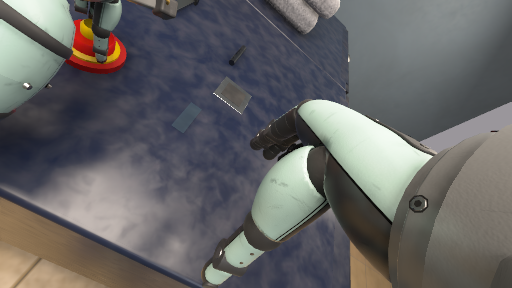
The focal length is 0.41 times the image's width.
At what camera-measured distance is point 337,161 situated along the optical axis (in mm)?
77

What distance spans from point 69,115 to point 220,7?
56.5 cm

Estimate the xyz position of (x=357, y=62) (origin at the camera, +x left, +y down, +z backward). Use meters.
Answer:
(-0.868, -0.697, -1.888)

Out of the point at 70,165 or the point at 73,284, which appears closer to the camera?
the point at 70,165

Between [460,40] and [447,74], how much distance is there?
0.261m

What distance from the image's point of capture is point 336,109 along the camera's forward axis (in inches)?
4.09

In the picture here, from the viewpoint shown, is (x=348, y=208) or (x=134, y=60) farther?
(x=134, y=60)

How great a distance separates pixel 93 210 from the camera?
278mm

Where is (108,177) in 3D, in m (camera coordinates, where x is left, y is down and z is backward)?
(0.203, 0.046, -0.304)

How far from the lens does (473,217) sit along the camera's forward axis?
36mm

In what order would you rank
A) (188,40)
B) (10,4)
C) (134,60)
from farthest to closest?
(188,40), (134,60), (10,4)

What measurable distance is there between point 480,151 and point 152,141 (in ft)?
1.265

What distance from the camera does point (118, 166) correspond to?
317 mm

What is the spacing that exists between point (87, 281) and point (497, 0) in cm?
270.9

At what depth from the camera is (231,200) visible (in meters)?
0.395

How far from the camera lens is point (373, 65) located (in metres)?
1.869

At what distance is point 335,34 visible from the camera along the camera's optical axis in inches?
51.48

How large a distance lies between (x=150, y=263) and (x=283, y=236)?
10.40 inches

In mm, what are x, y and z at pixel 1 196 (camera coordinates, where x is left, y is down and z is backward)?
(281, 58, -244)

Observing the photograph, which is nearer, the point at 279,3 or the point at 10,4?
the point at 10,4

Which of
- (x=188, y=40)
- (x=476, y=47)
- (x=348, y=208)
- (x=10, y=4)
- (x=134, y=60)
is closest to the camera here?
(x=348, y=208)

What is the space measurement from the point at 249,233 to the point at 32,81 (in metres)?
0.204

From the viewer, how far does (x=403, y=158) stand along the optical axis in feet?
0.210
